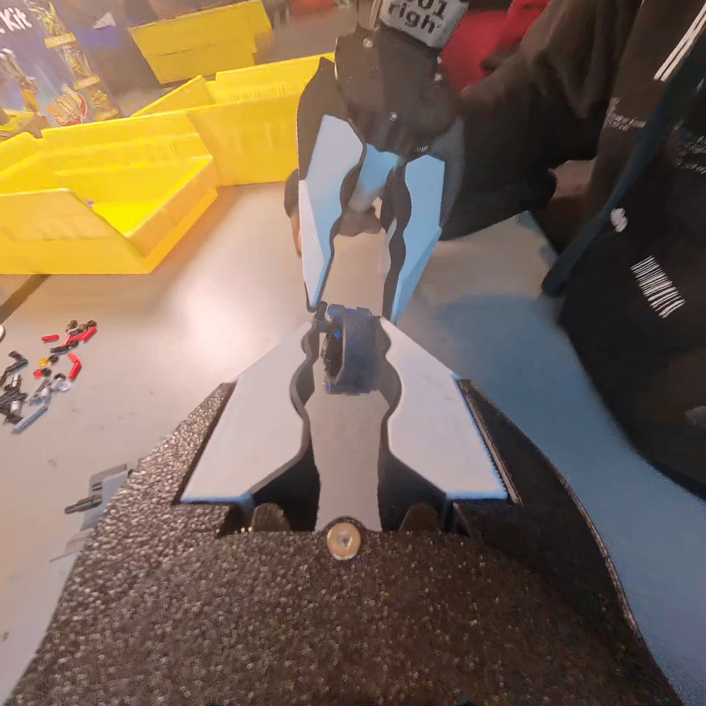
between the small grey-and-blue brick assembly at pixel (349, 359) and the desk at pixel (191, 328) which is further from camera The desk
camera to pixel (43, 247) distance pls 0.333m
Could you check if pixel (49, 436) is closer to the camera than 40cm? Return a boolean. True
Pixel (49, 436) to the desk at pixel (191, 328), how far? 0.130m
